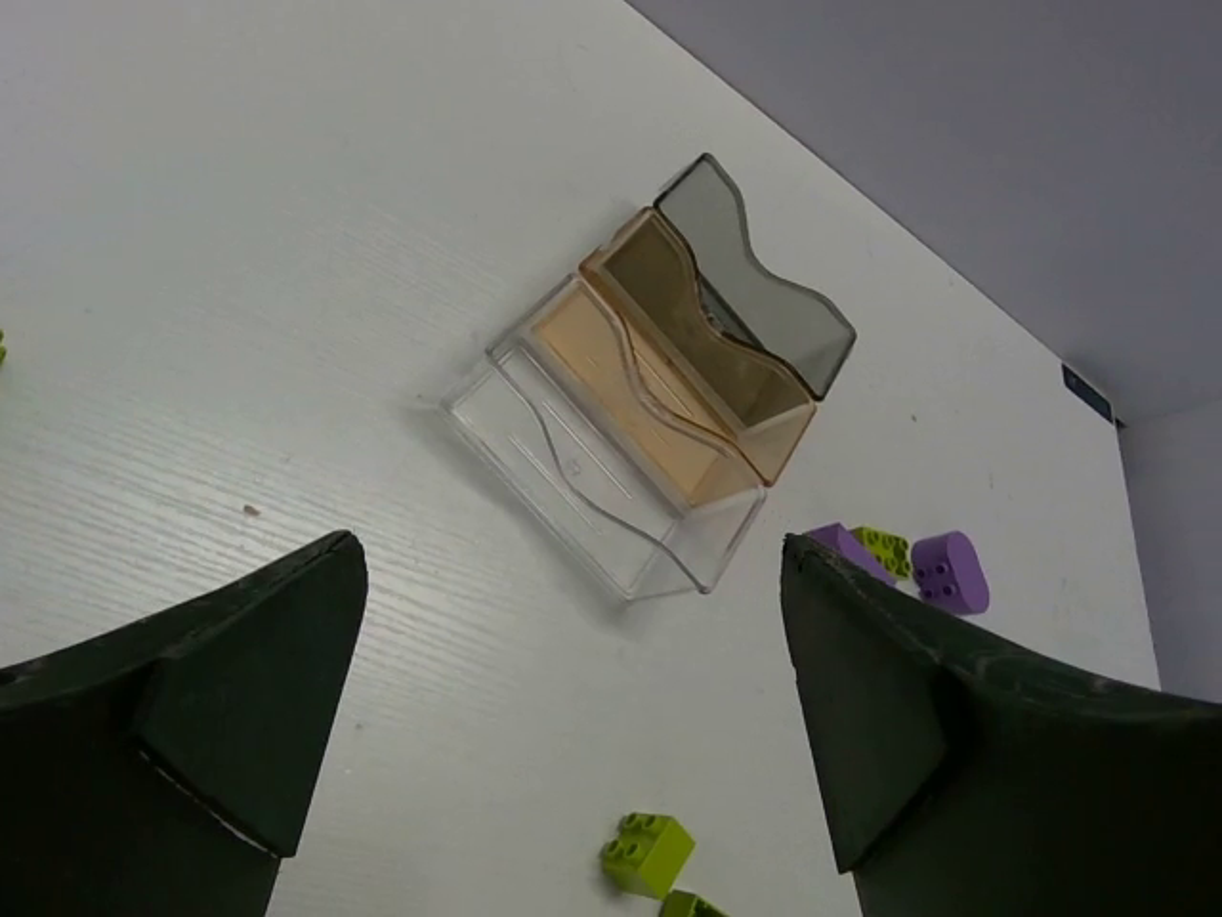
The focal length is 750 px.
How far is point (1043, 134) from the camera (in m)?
0.628
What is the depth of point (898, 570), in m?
0.532
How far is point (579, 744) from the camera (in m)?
0.377
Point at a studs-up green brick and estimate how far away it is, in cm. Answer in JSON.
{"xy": [642, 860], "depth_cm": 34.3}
